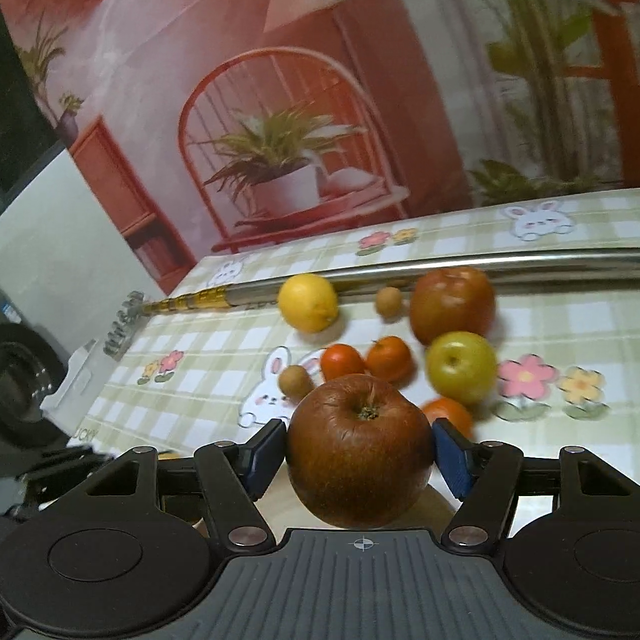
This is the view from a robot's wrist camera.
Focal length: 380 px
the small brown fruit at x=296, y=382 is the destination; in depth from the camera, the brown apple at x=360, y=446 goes farther
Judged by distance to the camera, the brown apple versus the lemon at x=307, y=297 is closer.
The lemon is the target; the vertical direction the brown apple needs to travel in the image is up.
